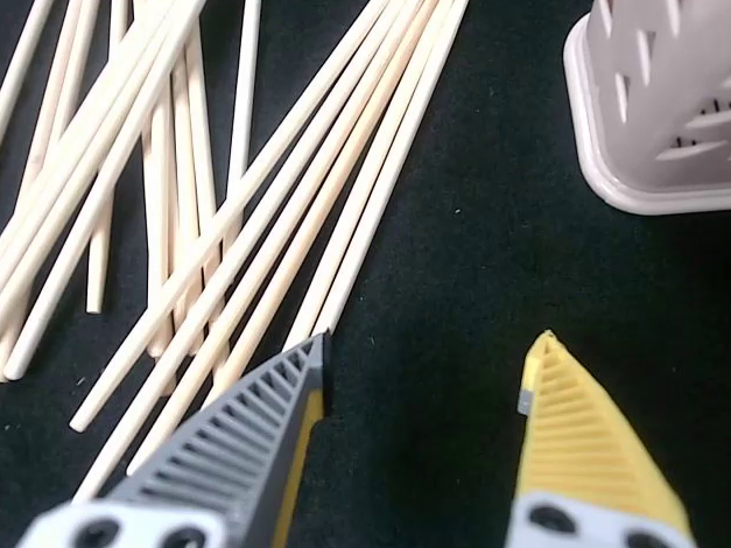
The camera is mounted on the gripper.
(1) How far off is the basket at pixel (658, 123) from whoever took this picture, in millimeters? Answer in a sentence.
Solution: Its depth is about 132 mm.
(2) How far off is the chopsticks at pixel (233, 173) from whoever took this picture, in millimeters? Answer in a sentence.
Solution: Its depth is about 174 mm.
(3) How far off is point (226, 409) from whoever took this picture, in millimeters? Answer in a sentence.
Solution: Its depth is about 102 mm.
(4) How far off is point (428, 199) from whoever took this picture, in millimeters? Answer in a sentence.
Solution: Its depth is about 167 mm.
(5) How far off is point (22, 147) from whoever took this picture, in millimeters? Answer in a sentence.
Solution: Its depth is about 187 mm.
